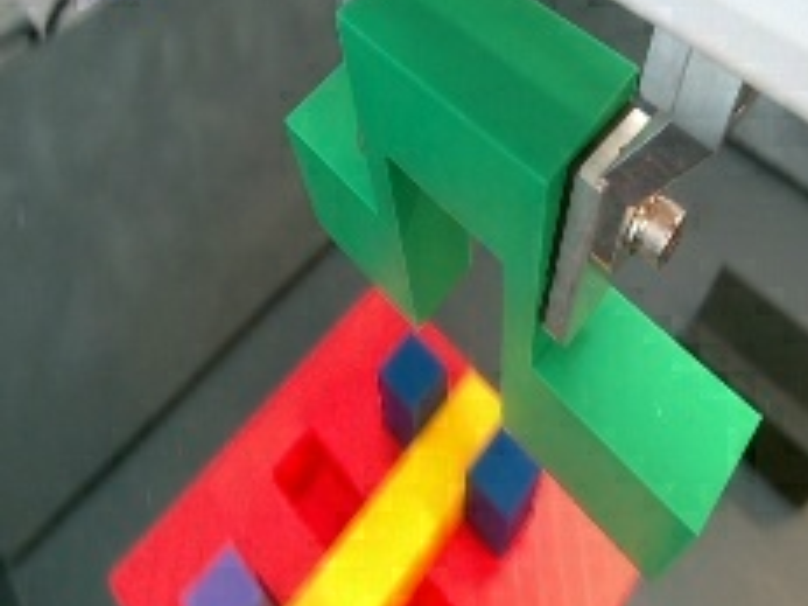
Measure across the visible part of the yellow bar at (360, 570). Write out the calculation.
Real span: about 4.9 cm
Edge pixels: (330, 547), (404, 605)
Span in pixels = sqrt((404 - 330)^2 + (605 - 547)^2) = 94 px
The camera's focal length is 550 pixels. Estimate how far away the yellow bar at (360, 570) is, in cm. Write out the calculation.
Distance = focal length * real span / span in pixels = 550 * 4.9 / 94 = 28.7 cm
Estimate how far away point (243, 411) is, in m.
0.431
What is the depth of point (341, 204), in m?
0.213
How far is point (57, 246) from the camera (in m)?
0.386
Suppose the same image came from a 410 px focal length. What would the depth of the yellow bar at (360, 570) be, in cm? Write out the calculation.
Distance = focal length * real span / span in pixels = 410 * 4.9 / 94 = 21.4 cm
